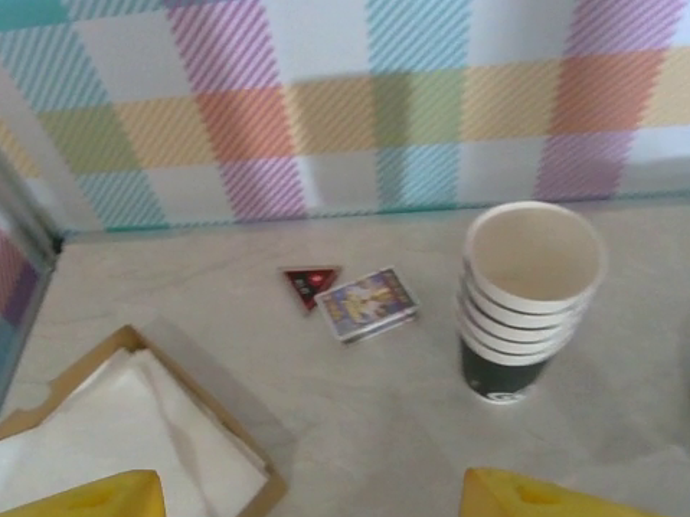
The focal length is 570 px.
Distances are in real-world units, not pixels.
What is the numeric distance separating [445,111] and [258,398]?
33.7 centimetres

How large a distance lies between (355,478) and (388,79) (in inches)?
14.45

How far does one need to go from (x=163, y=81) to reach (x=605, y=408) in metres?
0.51

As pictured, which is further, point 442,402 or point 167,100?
point 167,100

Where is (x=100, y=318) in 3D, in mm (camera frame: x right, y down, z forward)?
(-270, 67, 603)

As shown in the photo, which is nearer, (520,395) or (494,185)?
(520,395)

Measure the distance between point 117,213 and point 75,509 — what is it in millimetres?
669

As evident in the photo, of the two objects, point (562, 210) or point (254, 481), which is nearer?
point (562, 210)

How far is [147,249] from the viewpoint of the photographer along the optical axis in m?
0.66

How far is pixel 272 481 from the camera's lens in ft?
1.42

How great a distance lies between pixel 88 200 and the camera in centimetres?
67.0

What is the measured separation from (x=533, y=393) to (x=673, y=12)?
1.134 feet

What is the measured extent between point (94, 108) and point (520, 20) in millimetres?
418

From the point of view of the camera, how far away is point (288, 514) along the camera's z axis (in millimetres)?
456

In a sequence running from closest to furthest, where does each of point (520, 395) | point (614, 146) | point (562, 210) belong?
point (562, 210), point (520, 395), point (614, 146)

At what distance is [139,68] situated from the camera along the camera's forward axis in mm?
539

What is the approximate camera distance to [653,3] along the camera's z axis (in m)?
0.50

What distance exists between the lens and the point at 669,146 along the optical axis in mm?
611

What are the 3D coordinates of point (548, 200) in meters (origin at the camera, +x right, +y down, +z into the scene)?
(0.233, -0.066, 0.671)

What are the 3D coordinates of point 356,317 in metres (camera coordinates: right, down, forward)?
(0.011, 0.058, 0.554)

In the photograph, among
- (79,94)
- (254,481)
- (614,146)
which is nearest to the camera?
(254,481)

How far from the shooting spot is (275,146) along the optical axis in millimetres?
611

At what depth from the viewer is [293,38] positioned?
518 mm
